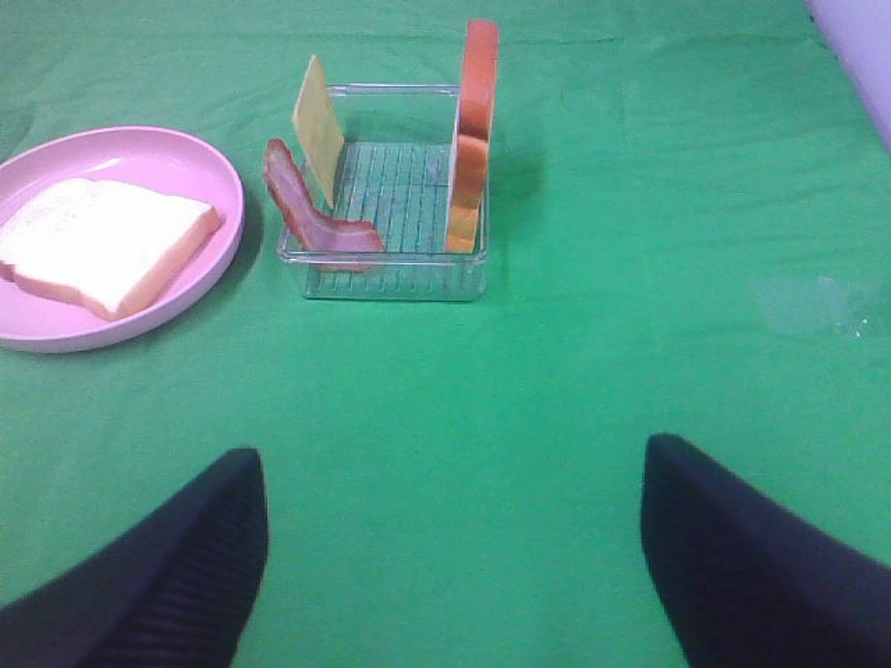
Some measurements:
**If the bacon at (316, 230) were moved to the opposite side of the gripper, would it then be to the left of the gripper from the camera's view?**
no

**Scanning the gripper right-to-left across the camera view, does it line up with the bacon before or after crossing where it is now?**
after

